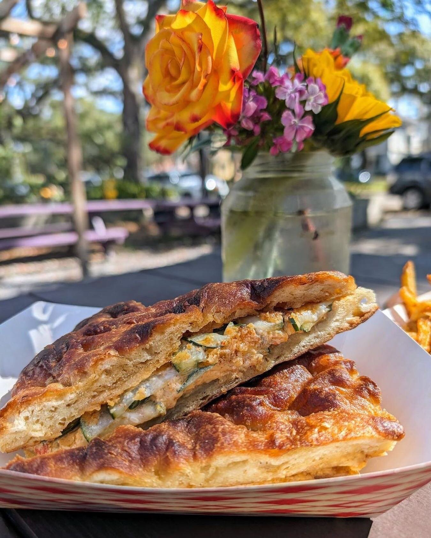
How much further from the camera does the glass mason jar vase at 286,219 appear to be than the grilled focaccia bread at 246,434? No need to be exact.
Answer: 13cm
What's the distance to the french fry at 409,277 from the camera position? No need to be exact.
Answer: 43cm
Based on this photo, what's the distance between the glass mason jar vase at 286,219 and the french fry at 409,277? No need to be exact.
Answer: 9cm
Find the distance between point 291,347 and the camera. No need to be exact.
Answer: 35cm
Farther one, point 371,137 or point 27,427?
Answer: point 371,137
What depth would a depth sensor at the camera report for point 340,433? No need to be exact.
Answer: 29cm
